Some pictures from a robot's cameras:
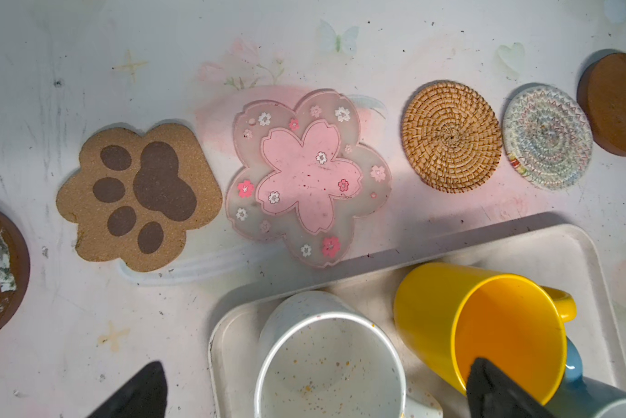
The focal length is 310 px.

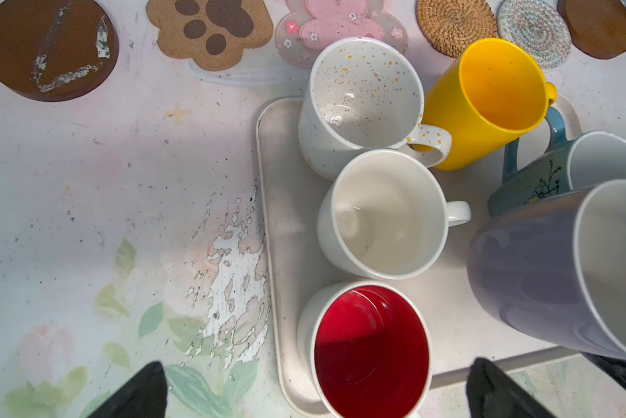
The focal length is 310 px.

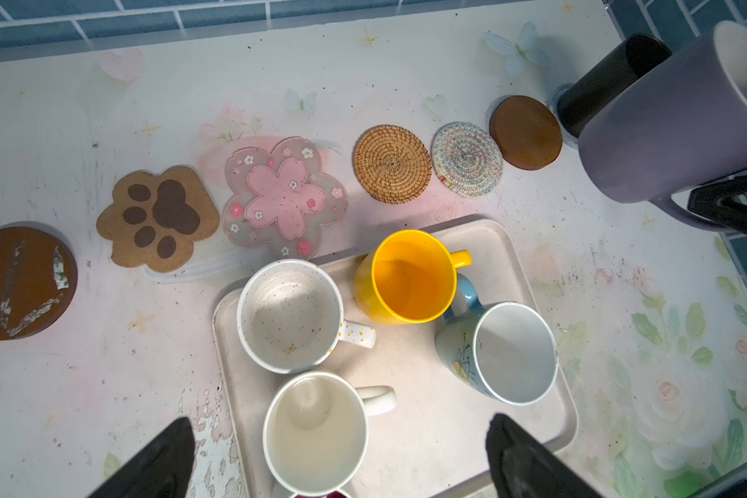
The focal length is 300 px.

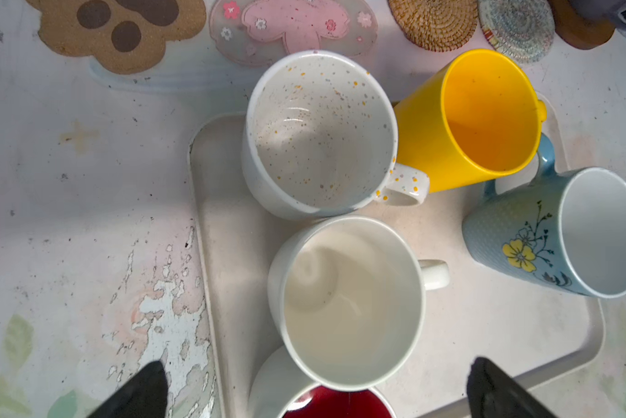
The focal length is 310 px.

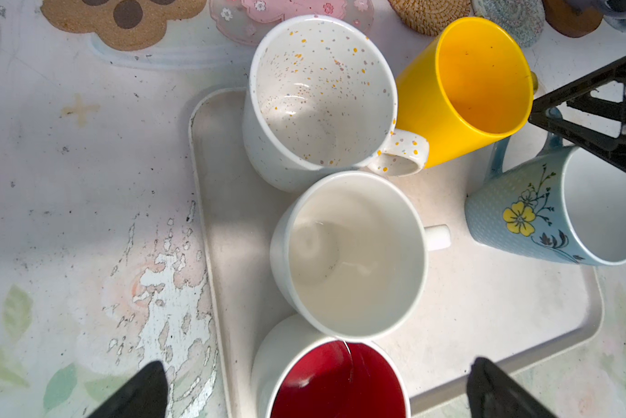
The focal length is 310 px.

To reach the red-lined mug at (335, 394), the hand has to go right.
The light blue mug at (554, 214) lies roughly 19.4 cm from the fingertips.
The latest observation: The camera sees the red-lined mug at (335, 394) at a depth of 23.7 cm.
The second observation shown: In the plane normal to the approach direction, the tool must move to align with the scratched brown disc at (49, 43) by 24.5 cm left and 7.0 cm up.
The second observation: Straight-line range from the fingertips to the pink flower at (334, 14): 35.1 cm.
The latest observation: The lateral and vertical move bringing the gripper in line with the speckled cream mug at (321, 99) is 0.3 cm right and 3.2 cm up.
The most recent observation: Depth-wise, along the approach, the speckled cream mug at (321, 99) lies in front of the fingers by 19.8 cm.
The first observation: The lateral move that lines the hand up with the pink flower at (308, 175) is 0.9 cm left.
